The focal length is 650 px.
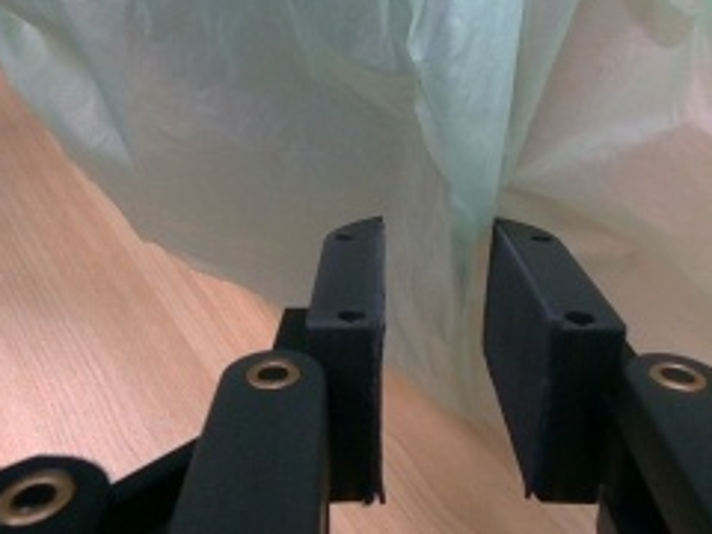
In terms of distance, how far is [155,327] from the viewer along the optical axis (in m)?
0.239

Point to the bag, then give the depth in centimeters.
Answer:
[473,203], 11.5 centimeters

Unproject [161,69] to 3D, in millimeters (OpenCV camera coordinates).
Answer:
(-41, -41, 135)

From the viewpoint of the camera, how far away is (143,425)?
220 mm

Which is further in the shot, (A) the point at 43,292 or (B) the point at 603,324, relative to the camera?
(A) the point at 43,292

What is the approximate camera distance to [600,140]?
13.7 cm

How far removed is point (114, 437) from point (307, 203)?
0.120m

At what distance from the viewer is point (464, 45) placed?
100mm

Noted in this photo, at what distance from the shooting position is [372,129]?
121 mm

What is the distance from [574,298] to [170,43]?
0.309 feet

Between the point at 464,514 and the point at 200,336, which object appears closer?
the point at 464,514

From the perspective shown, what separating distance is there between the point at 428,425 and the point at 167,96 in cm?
13.2

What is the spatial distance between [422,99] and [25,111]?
0.262m

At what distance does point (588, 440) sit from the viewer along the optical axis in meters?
0.077

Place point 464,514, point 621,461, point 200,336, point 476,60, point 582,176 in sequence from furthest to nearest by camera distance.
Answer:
point 200,336 → point 464,514 → point 582,176 → point 476,60 → point 621,461

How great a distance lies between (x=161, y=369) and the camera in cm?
23.0

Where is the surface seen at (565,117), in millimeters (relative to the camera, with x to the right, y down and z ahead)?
(44, -32, 134)

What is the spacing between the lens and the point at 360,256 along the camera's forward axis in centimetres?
9.3
